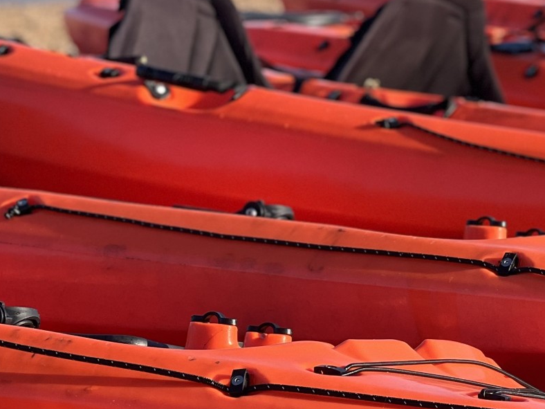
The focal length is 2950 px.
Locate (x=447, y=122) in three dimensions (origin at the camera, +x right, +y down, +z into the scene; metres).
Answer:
(0.52, -0.24, 8.78)

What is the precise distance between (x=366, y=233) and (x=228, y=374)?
127cm

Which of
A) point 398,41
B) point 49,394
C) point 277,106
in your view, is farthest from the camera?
point 398,41

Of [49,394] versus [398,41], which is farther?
[398,41]

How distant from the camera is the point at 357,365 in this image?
20.3 feet

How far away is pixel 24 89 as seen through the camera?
30.6 feet

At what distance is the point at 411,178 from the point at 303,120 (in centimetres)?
41

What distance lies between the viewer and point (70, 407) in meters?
6.23

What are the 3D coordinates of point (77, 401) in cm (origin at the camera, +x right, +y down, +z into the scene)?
(-41, 41, 622)

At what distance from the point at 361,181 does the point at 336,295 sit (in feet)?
5.45

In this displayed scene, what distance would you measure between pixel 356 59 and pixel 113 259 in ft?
12.1

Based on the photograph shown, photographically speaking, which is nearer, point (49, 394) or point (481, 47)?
point (49, 394)

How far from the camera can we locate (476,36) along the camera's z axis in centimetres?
1095

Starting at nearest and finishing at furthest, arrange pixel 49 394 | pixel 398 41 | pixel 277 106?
1. pixel 49 394
2. pixel 277 106
3. pixel 398 41

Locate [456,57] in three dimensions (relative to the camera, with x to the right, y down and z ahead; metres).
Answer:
(0.69, -0.55, 10.98)

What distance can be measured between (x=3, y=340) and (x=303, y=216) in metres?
2.50

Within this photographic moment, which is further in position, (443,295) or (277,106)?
(277,106)

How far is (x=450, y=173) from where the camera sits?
8622 millimetres

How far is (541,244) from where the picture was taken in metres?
7.38

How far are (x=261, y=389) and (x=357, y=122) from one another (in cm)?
289

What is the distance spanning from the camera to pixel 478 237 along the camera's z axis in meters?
7.75

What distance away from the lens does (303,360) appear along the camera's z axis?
6.24 meters

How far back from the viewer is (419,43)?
35.9 feet
